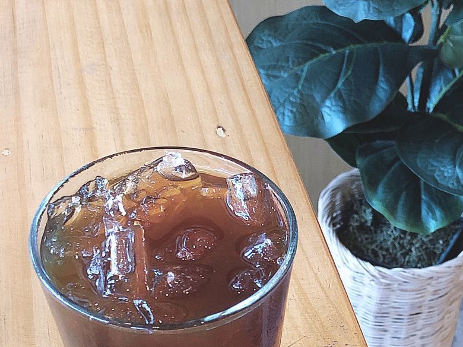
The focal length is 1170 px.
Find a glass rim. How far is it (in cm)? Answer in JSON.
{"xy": [181, 324], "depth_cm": 39.3}
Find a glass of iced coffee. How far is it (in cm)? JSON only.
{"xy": [170, 314], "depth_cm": 41.2}
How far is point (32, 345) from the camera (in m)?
0.53
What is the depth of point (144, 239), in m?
0.44
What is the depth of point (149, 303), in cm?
41.6
